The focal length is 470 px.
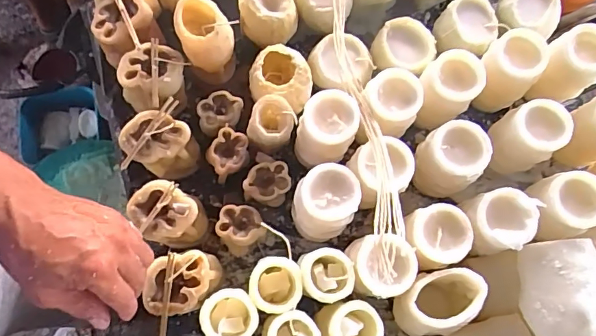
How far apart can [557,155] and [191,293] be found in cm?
45.1

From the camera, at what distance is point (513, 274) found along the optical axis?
494mm

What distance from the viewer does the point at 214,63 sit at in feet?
1.767

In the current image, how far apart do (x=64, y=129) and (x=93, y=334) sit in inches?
19.97

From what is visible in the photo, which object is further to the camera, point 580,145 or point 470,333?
point 580,145

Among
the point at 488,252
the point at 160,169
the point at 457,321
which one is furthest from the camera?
the point at 160,169

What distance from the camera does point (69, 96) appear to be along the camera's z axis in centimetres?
111.1

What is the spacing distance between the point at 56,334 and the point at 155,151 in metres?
0.878

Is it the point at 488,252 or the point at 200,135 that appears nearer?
the point at 488,252

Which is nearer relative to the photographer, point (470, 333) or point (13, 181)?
point (13, 181)

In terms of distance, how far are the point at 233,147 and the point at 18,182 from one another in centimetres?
22.4

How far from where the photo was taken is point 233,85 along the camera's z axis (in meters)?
0.605

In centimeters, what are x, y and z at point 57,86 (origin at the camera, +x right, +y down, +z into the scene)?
(-56.6, -19.1, 109.6)

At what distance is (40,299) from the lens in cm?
36.1

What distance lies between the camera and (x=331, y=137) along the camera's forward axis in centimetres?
48.5

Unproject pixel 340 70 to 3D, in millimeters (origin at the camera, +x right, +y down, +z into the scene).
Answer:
(51, -116, 557)

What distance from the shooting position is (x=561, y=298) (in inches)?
17.52

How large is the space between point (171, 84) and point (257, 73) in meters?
0.096

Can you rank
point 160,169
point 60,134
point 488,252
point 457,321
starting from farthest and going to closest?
point 60,134 → point 160,169 → point 488,252 → point 457,321

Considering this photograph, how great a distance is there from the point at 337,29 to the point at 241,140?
0.169 meters

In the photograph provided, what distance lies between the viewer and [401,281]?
1.455ft

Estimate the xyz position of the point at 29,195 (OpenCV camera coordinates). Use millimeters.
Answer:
(-206, 21, 358)

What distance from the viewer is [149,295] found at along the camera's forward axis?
1.488 feet
